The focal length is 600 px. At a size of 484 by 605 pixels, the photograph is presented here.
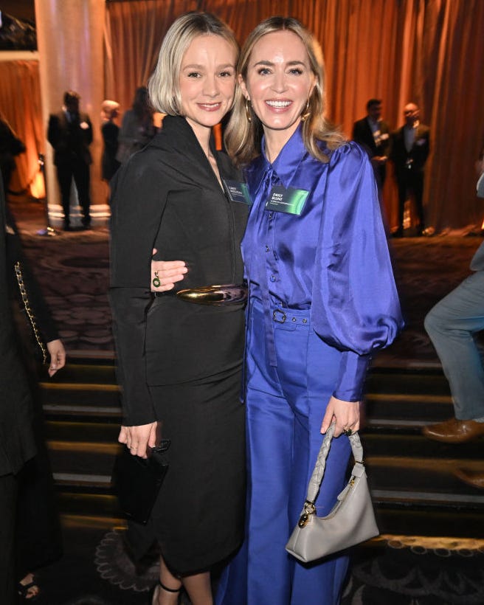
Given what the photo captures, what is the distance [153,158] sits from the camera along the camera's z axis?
157 centimetres

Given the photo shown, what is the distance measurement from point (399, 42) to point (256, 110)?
779 cm

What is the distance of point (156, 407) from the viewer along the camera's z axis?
5.62 ft

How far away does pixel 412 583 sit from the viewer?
7.45 ft

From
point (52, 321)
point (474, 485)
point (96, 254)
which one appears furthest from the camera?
point (96, 254)

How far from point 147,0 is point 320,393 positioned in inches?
359

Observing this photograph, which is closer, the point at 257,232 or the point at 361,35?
the point at 257,232

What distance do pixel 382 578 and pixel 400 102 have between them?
767 centimetres

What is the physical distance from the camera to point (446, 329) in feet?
9.67

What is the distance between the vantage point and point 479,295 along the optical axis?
2.83 metres

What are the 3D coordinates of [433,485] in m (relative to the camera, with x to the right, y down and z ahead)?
(0.91, 0.87, 2.84)

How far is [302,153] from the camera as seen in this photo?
1652 mm

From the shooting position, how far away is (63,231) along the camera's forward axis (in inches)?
342

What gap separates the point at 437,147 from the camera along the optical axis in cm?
876

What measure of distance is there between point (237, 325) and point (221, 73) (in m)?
0.72

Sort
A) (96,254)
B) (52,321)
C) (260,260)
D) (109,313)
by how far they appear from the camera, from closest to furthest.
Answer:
(260,260) < (52,321) < (109,313) < (96,254)

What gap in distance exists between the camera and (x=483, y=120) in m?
8.66

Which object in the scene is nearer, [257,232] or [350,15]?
[257,232]

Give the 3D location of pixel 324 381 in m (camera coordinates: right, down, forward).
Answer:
(0.23, 0.22, 1.64)

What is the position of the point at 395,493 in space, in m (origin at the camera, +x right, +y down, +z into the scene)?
(0.72, 0.89, 2.78)

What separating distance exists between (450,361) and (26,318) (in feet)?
6.65

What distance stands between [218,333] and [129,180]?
1.60 feet
